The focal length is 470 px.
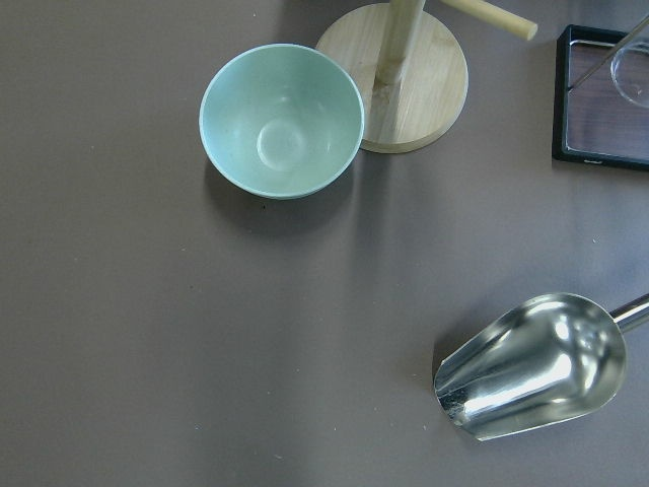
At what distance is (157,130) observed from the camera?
1.441 feet

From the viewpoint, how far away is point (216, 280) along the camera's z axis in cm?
41.3

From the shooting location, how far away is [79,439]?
38.7 centimetres

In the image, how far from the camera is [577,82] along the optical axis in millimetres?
423

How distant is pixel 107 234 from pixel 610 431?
46.8 centimetres

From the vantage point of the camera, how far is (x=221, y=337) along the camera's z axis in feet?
1.326

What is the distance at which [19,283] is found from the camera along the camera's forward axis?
1.347 feet

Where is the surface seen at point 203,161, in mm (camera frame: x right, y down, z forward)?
(-113, -74, 434)

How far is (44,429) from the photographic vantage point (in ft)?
1.273

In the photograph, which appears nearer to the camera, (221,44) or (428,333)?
(428,333)

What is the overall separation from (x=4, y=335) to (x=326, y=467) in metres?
0.296

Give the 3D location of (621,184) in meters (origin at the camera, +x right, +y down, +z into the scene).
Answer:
(0.275, -0.054, 0.436)

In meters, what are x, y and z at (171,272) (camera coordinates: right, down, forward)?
(-0.136, 0.027, 0.414)

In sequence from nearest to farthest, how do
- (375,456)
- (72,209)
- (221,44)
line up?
(375,456) → (72,209) → (221,44)

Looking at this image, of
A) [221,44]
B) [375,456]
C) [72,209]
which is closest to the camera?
[375,456]

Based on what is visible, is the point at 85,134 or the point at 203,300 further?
the point at 85,134

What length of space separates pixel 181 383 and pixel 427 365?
21.0 centimetres

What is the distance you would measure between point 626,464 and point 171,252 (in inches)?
16.85

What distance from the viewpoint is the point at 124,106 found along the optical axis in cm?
44.3

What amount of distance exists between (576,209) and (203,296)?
34.7 cm

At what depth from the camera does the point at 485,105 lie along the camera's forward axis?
44.9cm

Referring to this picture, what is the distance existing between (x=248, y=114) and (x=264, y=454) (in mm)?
293
